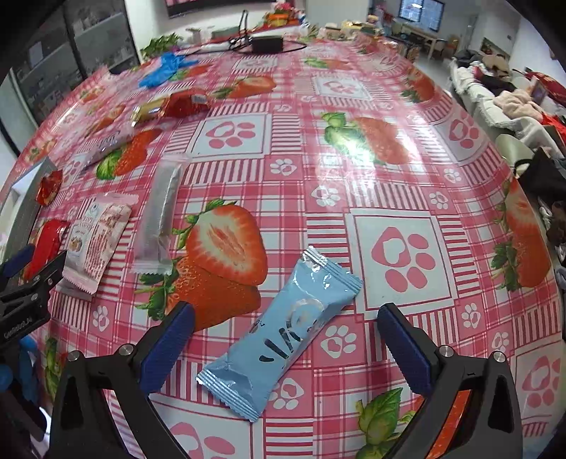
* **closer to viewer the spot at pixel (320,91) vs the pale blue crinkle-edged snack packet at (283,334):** the pale blue crinkle-edged snack packet at (283,334)
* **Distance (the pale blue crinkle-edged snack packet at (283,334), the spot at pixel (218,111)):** 22 cm
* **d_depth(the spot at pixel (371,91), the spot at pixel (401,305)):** 12 cm
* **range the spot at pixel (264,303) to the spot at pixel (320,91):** 25 cm
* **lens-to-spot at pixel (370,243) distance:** 13 cm
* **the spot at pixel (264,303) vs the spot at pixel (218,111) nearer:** the spot at pixel (264,303)
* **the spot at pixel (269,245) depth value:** 13 cm
